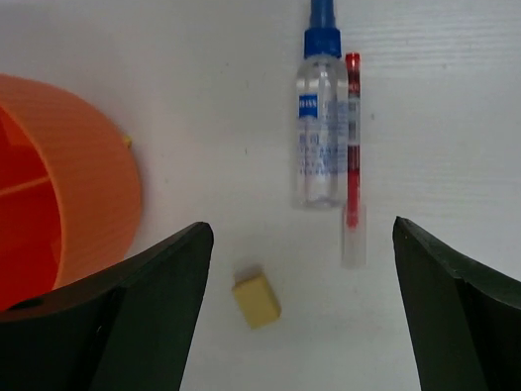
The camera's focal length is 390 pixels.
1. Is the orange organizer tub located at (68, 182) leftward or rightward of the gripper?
left
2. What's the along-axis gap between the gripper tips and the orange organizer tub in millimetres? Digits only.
34
